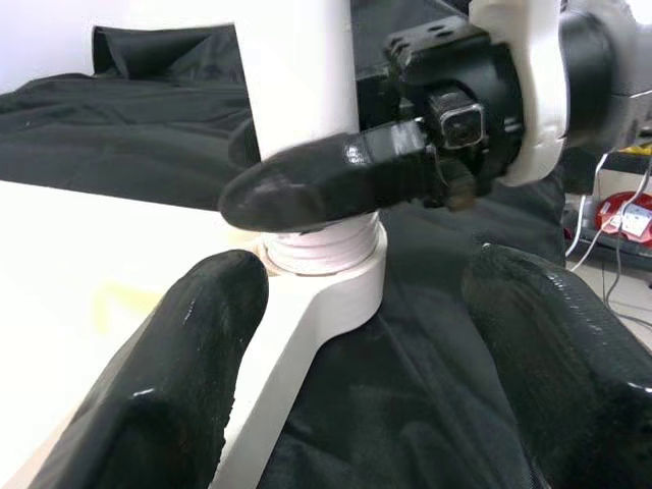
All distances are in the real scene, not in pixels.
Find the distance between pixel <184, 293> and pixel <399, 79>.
3.6 inches.
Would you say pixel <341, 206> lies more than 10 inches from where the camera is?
No.
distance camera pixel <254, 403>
4.6 inches.
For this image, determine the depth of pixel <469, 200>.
5.0 inches.
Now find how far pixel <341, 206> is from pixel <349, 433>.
2.9 inches.
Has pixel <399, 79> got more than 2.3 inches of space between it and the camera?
Yes.
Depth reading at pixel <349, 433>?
5.3 inches.
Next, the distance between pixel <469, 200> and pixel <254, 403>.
3.4 inches.
